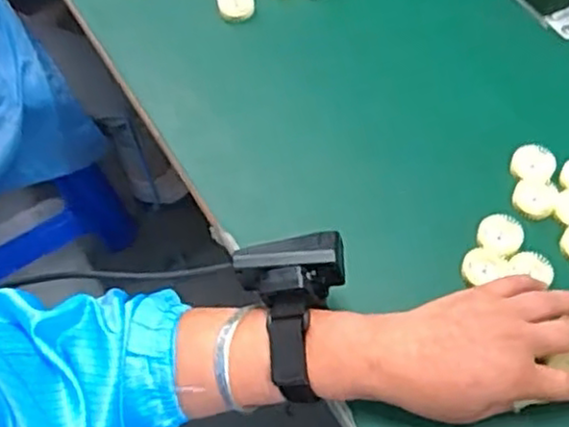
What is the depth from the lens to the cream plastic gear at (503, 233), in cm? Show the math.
Opposite edges: (475, 236), (524, 236)
Real span across the line of sight: about 3.5 cm
Span in pixels = 524 - 475 = 49 px
Focal length: about 690 px
Depth = focal length * real span / span in pixels = 690 * 3.5 / 49 = 49.3 cm
